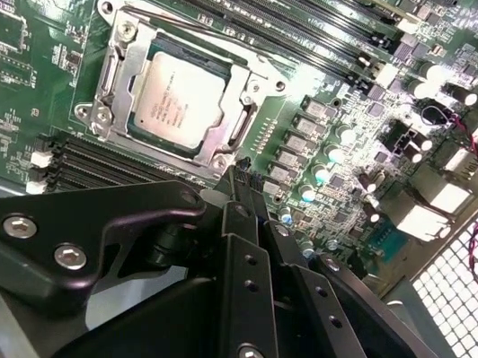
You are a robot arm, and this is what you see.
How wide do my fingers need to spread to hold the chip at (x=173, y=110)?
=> Looks like 4.2 cm.
